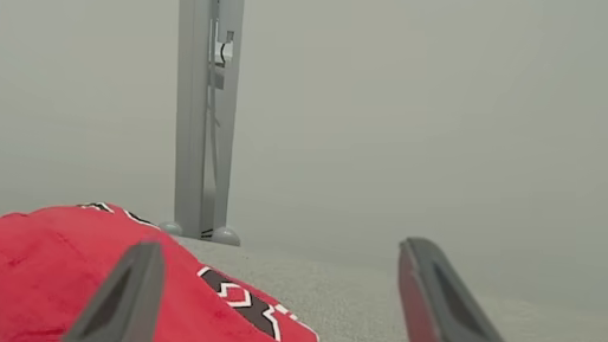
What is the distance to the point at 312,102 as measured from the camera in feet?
2.295

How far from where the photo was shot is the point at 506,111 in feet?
2.190

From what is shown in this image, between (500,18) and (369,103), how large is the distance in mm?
168

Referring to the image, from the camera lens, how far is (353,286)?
1.451 ft

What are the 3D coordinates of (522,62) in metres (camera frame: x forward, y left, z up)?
(0.646, -0.236, 0.118)

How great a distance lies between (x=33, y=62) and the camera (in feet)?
2.354

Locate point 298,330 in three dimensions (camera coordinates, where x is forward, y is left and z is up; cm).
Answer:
(30.4, 0.3, -8.3)

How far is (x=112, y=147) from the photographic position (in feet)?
2.453

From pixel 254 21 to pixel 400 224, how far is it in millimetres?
304

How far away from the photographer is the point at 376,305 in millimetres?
417

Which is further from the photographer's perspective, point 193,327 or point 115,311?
point 193,327

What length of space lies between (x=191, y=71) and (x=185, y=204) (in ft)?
0.592

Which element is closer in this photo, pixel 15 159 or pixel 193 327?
pixel 193 327

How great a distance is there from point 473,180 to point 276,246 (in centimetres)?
26.5

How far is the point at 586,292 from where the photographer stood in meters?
0.730

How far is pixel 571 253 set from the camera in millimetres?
715

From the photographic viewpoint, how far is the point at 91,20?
0.689m

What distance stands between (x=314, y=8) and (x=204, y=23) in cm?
13.1

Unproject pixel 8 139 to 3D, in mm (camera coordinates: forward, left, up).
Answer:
(762, 399, 42)

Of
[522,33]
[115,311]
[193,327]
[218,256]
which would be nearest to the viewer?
[115,311]

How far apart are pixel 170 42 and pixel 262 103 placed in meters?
0.132

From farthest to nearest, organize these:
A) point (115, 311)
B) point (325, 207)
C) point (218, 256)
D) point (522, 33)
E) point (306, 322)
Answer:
point (325, 207) > point (522, 33) > point (218, 256) > point (306, 322) > point (115, 311)
